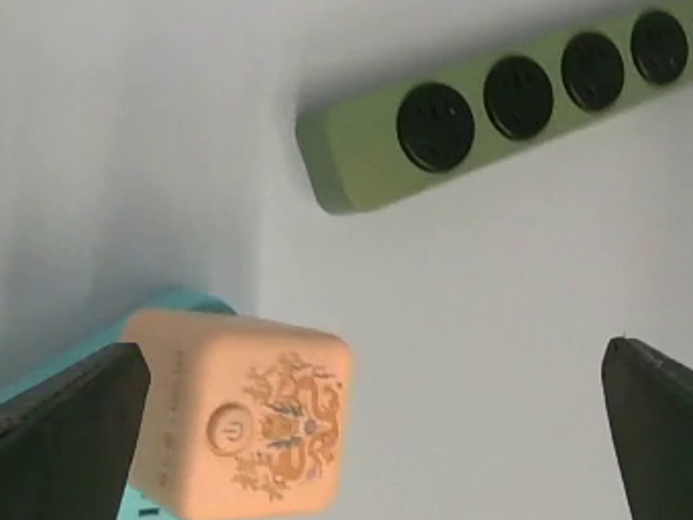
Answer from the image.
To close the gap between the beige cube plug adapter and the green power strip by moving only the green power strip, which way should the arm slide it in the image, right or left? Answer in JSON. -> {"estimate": "left"}
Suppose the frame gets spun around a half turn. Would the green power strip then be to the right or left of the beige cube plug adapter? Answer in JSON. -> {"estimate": "left"}
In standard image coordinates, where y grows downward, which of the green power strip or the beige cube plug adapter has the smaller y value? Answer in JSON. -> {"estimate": "the green power strip"}
